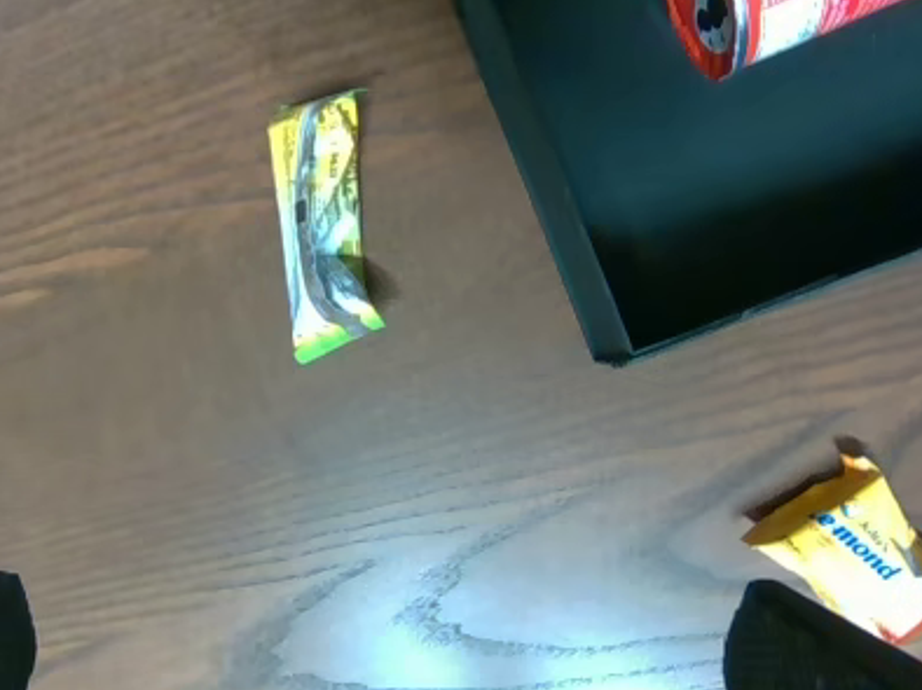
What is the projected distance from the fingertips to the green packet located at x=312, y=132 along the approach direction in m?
Close to 0.280 m.
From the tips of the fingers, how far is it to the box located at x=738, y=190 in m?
Estimated at 0.312 m.
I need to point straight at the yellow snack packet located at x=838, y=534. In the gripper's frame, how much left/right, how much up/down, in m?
The gripper should go 0.192 m right and 0.133 m down.
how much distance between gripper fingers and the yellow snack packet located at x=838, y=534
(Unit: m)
roughly 0.291 m
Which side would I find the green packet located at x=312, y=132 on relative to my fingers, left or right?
Left, as far as I can tell.
